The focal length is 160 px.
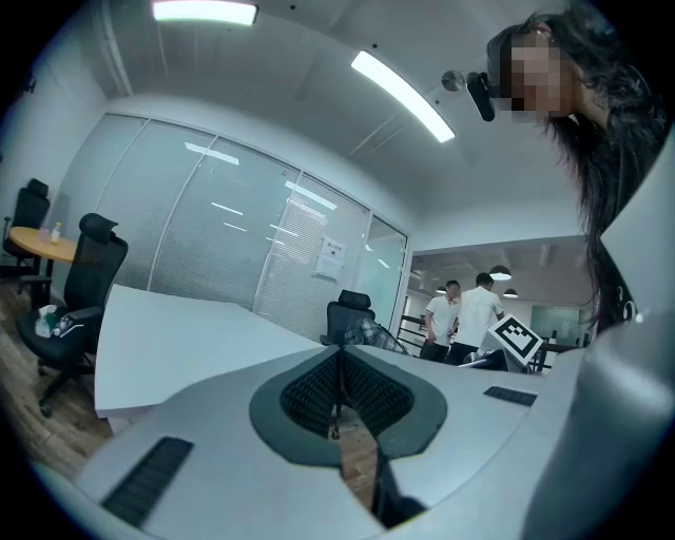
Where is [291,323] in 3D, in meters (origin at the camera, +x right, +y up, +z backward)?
(-0.498, -0.582, -1.599)

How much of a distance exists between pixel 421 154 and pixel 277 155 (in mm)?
2185

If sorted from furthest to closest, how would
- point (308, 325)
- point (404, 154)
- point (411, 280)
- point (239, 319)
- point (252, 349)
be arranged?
point (411, 280)
point (404, 154)
point (308, 325)
point (239, 319)
point (252, 349)

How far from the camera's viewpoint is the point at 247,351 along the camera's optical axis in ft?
1.808

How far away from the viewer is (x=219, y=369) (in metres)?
0.364

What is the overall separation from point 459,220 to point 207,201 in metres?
3.188

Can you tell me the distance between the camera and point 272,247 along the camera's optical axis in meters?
1.517

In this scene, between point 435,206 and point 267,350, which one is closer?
point 267,350

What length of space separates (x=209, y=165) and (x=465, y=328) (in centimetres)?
296.7

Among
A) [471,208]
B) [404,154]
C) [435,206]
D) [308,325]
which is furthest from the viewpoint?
[435,206]

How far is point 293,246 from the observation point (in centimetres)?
162.5

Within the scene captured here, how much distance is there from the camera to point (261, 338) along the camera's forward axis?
2.478ft

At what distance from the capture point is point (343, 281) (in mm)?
1926

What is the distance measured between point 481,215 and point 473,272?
7.820ft

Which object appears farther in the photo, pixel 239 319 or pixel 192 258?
pixel 192 258

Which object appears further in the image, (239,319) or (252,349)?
(239,319)

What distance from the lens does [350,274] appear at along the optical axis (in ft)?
6.499

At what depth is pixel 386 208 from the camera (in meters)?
2.336

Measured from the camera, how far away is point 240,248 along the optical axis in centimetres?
136.6

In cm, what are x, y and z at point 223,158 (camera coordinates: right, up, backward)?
(-118.6, 113.0, -122.5)

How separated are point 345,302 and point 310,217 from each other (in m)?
0.996

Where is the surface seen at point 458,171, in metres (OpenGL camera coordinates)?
(2.085, 1.699, -2.131)

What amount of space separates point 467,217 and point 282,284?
105.19 inches
